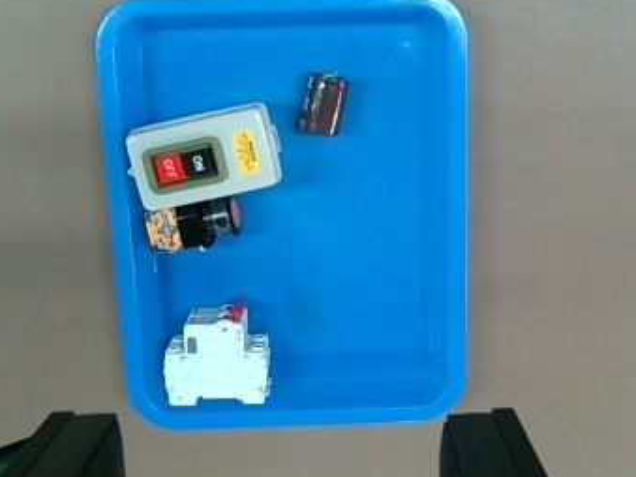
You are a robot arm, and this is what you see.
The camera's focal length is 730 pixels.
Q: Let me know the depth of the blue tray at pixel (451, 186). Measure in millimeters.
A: 534 millimeters
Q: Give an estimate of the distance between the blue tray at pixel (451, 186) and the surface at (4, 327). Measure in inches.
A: 14.7 inches
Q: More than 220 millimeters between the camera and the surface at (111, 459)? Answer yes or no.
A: no
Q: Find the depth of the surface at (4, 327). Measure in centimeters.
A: 59.7 centimeters
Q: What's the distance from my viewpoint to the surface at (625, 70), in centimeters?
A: 53.7 centimeters
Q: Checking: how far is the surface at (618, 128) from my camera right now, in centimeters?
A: 55.0 centimeters
